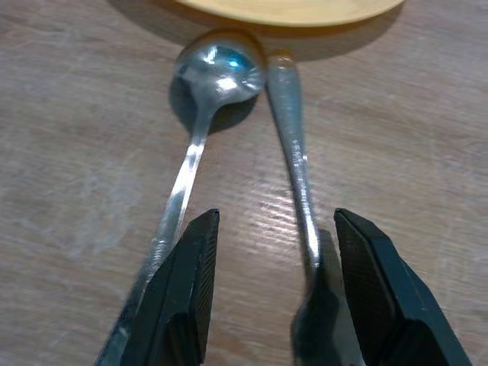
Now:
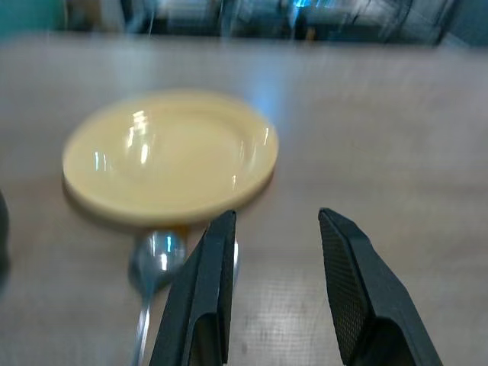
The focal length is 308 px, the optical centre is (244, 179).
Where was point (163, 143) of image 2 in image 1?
out of view
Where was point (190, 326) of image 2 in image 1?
on the gripper
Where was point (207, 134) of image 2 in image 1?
out of view
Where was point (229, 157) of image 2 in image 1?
out of view
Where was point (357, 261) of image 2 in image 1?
on the gripper
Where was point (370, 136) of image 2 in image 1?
out of view
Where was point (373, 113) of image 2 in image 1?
out of view
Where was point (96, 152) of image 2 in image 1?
out of view
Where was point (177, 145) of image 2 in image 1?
out of view
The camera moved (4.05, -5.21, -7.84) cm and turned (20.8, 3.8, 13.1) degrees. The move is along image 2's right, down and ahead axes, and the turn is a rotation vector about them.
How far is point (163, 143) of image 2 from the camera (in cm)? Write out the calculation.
Same point in image 1: out of view, so can't triangulate
Depth ≈ 31.0 cm
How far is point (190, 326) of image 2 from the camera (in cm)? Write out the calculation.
Same point in image 1: it moves with the camera, so can't triangulate
Depth ≈ 6.3 cm
